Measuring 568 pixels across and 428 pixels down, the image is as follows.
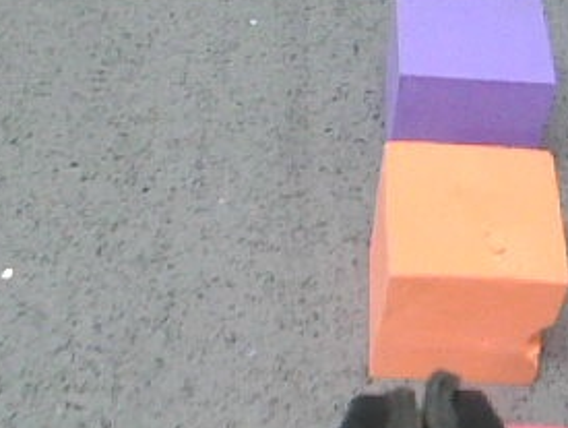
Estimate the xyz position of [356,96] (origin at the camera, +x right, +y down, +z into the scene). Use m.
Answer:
(0.033, -0.053, 0.459)

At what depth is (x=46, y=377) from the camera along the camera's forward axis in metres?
0.364

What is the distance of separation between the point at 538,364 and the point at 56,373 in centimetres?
16.8

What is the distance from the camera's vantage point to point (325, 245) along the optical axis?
40.3 centimetres

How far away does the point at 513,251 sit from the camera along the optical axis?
1.055 feet

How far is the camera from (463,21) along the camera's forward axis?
400 mm

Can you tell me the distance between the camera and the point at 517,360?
0.349m

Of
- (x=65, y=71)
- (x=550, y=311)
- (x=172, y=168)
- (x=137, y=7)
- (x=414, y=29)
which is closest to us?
(x=550, y=311)

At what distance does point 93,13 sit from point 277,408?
0.227 m

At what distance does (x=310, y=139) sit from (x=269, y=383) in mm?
122

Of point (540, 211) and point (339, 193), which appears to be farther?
point (339, 193)

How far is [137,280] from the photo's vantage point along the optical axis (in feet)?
1.282

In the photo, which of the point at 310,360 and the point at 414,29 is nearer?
the point at 310,360

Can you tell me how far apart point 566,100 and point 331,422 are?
0.661 feet

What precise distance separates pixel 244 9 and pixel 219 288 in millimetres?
166

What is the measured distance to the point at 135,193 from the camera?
0.419 metres

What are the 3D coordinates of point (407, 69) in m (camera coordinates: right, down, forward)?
(0.047, -0.055, 0.382)

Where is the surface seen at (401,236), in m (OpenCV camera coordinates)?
(0.038, 0.007, 0.326)

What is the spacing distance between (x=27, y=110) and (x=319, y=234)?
13.8cm

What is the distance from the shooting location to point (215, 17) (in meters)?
0.492

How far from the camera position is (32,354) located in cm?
37.0

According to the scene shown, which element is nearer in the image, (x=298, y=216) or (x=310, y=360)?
(x=310, y=360)

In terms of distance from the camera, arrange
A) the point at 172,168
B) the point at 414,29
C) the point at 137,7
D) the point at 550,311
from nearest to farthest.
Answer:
the point at 550,311 < the point at 414,29 < the point at 172,168 < the point at 137,7
